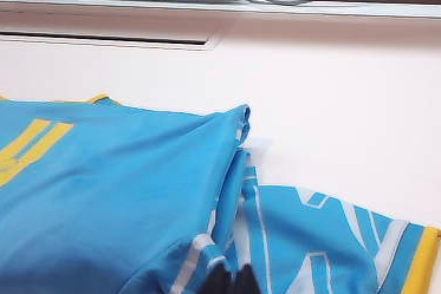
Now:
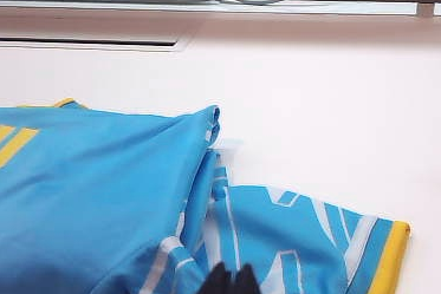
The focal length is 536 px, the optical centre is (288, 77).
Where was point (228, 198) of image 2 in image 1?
[258, 198]
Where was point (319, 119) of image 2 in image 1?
[349, 121]
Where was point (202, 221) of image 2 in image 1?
[233, 219]
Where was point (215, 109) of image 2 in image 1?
[246, 108]
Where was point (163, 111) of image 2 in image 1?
[194, 109]
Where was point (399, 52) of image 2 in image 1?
[430, 55]
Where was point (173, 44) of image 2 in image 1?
[203, 43]
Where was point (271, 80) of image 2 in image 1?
[300, 81]
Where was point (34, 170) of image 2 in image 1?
[69, 164]
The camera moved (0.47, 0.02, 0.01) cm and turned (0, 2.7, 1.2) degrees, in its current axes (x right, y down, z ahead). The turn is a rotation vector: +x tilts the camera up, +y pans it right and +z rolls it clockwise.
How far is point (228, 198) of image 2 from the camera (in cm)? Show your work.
In image 1: (258, 198)
Lens distortion: small
Corrected for the turn = (258, 198) rotated by (0, -2.7, -1.2) degrees = (235, 199)
Shift in x = 235 - 228 = 7 px, too small to triangulate
Depth ~ 35.7 cm
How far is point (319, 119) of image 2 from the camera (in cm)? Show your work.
In image 1: (349, 121)
Lens distortion: small
Corrected for the turn = (349, 121) rotated by (0, -2.7, -1.2) degrees = (324, 120)
Shift in x = 324 - 319 = 5 px, too small to triangulate
Depth ~ 48.1 cm
